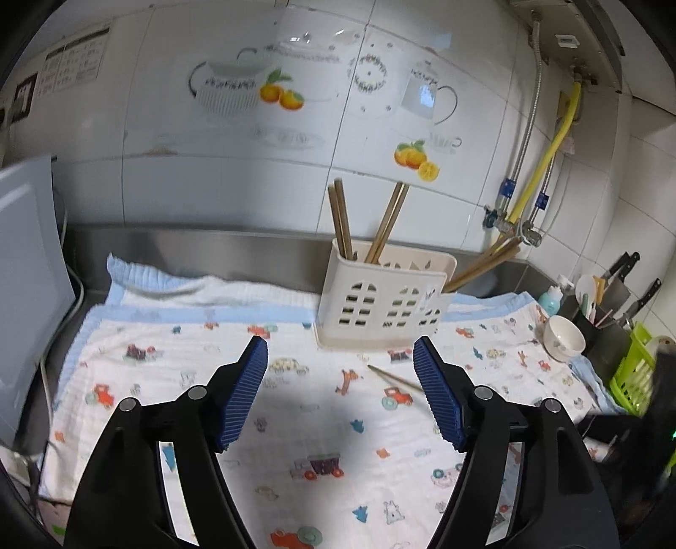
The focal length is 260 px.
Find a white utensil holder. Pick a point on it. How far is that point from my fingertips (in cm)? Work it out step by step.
Where the fingertips would meet: at (339, 341), depth ≈ 13.1 cm
White utensil holder: at (383, 305), depth ≈ 33.3 cm
Ahead = object depth - fingertip depth = 33.3 - 13.1 = 20.2 cm
Right of the fingertips ≈ 5.6 cm
Down from the fingertips ≈ 0.7 cm
Straight-line distance = √(ahead² + right² + down²) = √(20.2² + 5.6² + 0.7²) = 21.0 cm
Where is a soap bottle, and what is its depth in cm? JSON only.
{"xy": [550, 300], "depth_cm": 51.0}
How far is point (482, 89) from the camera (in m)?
0.35
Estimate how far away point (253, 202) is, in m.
0.37
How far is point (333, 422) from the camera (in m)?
0.26
